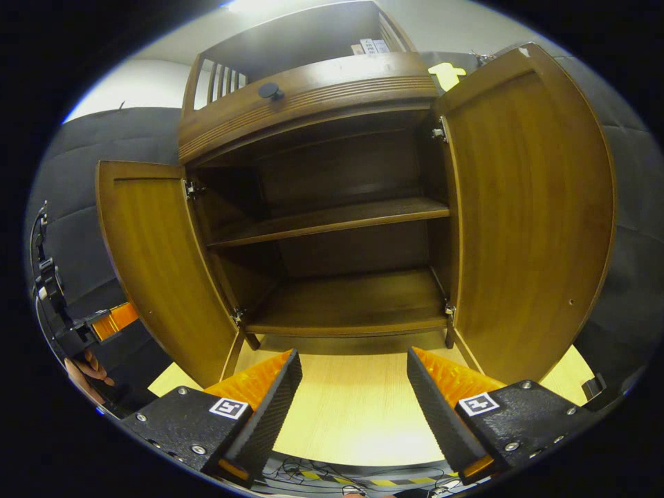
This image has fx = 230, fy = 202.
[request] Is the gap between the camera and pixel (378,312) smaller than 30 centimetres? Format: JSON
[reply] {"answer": false}
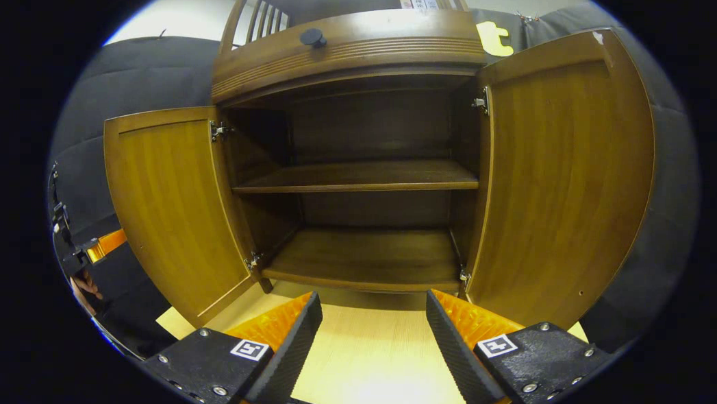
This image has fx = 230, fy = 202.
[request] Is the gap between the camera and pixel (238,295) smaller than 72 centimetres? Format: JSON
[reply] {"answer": true}
